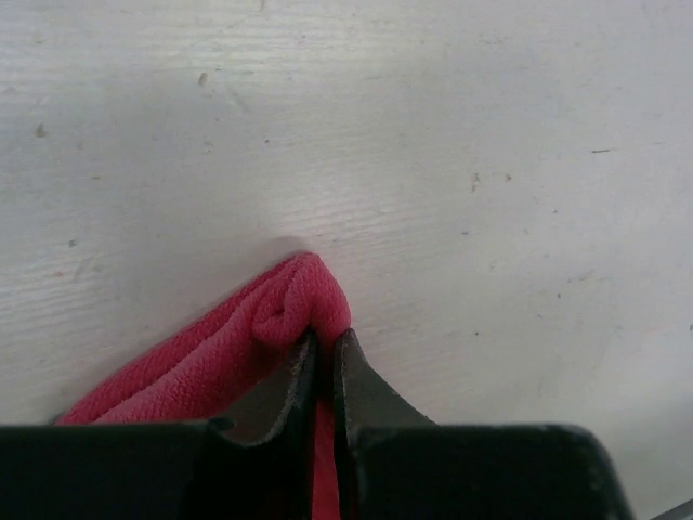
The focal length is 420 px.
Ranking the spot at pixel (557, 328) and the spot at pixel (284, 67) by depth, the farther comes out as the spot at pixel (557, 328).
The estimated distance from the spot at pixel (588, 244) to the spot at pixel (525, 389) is 3.0in.
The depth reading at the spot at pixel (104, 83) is 4.4in.
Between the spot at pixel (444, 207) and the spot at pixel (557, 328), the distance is 3.7in.
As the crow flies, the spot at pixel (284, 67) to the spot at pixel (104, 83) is 1.9in.
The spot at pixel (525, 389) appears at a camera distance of 8.3in.
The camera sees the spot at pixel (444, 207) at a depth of 6.3in.
